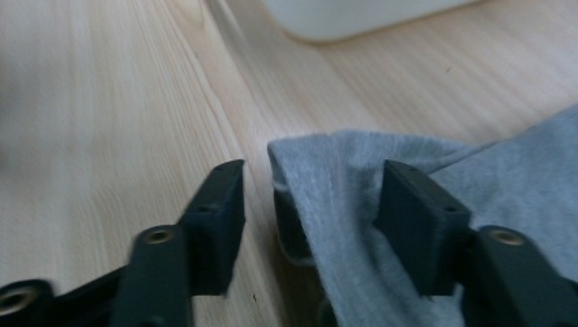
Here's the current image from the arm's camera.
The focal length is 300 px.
### Give me the range from the camera to the surface at x=371, y=14.
I'd estimate 167 millimetres.

### Give me the range from the camera to the surface at x=34, y=267.
I'd estimate 115 millimetres.

### Give me the range from the camera to the surface at x=147, y=68.
I'd estimate 173 millimetres.

### Give me the range from the camera to the surface at x=141, y=70.
I'd estimate 173 millimetres.

### Give me the range from the camera to the surface at x=487, y=126.
I'd estimate 145 millimetres.

### Give me the range from the camera to the surface at x=162, y=170.
I'd estimate 136 millimetres.

### Tell me how far into the scene the surface at x=254, y=181 sits, measured from the camera.
Roughly 127 millimetres.

